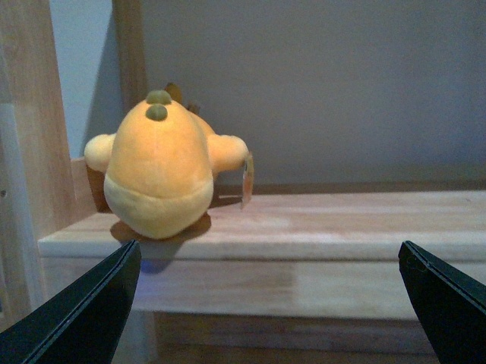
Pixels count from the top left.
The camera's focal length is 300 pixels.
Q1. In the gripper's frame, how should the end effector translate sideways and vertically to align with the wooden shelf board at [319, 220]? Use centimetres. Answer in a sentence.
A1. To center the wooden shelf board at [319, 220] on the tool axis, the gripper moves 7.1 centimetres right and 12.0 centimetres down.

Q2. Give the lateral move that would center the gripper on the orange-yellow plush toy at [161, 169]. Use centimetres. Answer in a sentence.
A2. To be in line with the orange-yellow plush toy at [161, 169], the fingertips should slide 7.3 centimetres left.

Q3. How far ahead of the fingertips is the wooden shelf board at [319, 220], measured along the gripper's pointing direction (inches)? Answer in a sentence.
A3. The wooden shelf board at [319, 220] lies ahead of the gripper tips, along the gripper axis, by 7.1 inches.

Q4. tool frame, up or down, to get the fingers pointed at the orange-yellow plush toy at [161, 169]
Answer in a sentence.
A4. For pointing at the orange-yellow plush toy at [161, 169], the required vertical shift in the gripper's frame is down.

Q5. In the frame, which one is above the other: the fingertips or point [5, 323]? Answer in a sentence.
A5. In the frame, the fingertips are above point [5, 323].

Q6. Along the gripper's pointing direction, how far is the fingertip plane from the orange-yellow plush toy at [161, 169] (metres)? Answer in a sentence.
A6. The forward distance from the fingertips along the approach axis to the orange-yellow plush toy at [161, 169] is 0.139 metres.

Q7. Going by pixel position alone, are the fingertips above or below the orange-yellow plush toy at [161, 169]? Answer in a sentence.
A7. In the 2D image, the fingertips are below the orange-yellow plush toy at [161, 169].

